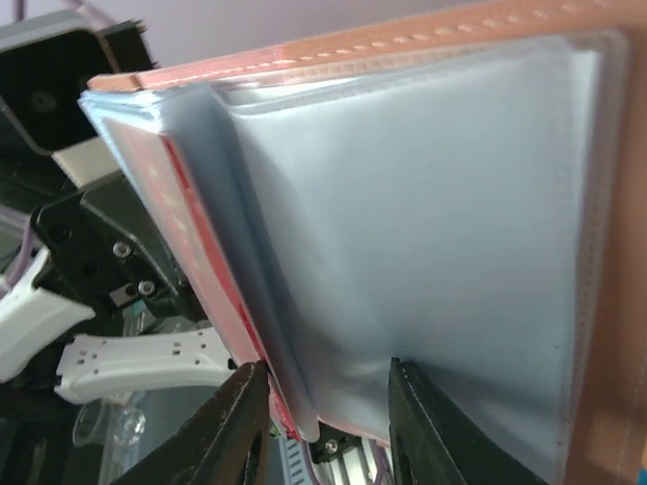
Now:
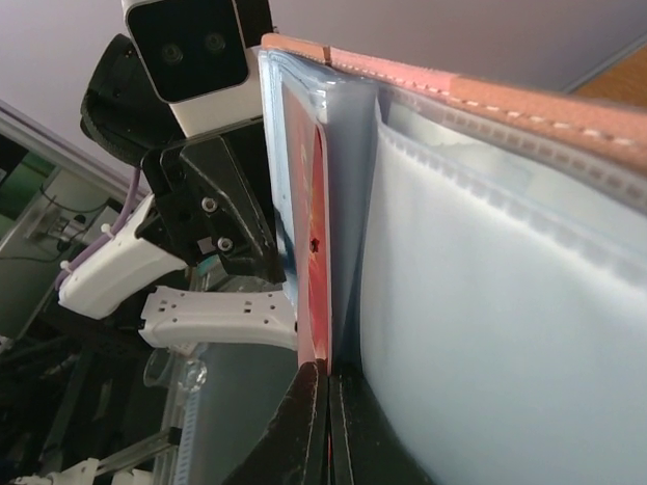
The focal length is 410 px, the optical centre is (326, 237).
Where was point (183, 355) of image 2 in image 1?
[119, 405]
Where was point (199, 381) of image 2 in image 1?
[138, 431]
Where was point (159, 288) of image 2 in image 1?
[77, 338]
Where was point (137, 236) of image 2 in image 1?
[35, 287]
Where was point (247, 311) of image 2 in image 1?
[176, 352]
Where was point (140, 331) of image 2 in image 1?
[56, 389]
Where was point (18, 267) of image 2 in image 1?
out of view
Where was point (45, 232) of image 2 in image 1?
out of view
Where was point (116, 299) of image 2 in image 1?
[23, 359]
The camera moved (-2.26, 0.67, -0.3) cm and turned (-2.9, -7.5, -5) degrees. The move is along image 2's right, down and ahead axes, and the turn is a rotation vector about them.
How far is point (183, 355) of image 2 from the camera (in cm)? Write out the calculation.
In image 1: (119, 405)
Lens distortion: small
With the camera's turn undone = (119, 405) rotated by (2.9, 7.5, 5) degrees = (174, 358)
Disparity in x = 174 − 183 = -9 px, too small to triangulate
Depth ≈ 85.3 cm
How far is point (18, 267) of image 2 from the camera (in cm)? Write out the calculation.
In image 1: out of view, so can't triangulate
Depth ≈ 75.9 cm
